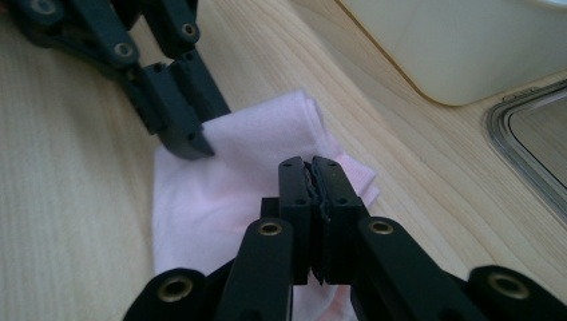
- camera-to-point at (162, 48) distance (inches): 5.0
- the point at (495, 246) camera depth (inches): 5.8
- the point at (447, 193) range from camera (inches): 6.3
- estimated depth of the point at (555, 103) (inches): 8.5
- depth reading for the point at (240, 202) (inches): 4.0
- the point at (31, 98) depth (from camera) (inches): 5.9
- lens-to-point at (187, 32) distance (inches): 4.8
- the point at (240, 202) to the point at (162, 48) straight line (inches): 3.0
